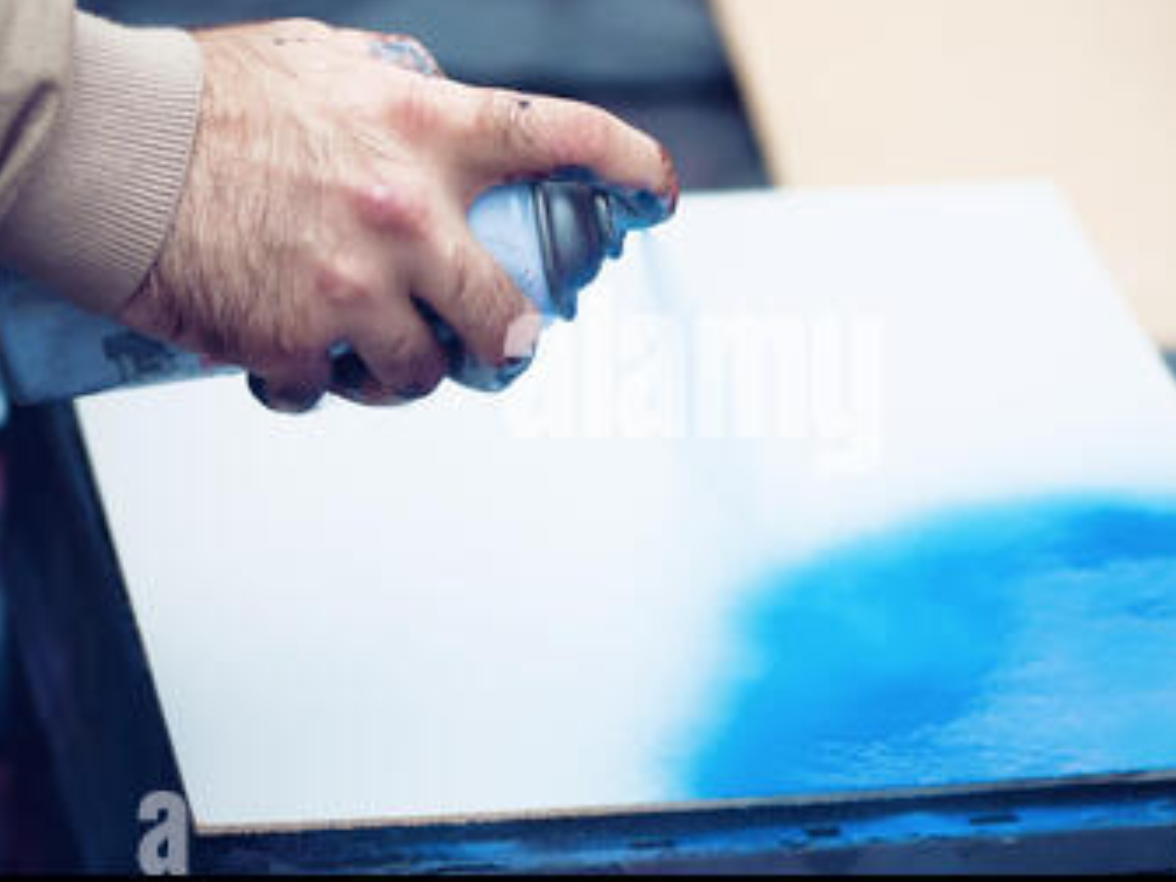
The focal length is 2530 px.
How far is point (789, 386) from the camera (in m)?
0.813
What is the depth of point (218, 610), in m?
0.711
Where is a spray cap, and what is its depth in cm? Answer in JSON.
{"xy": [586, 232], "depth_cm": 68.9}
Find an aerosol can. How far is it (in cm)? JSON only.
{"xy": [502, 218], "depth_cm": 68.3}
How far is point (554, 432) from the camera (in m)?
0.787
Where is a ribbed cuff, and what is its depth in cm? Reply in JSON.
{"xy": [110, 166], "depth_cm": 66.5}
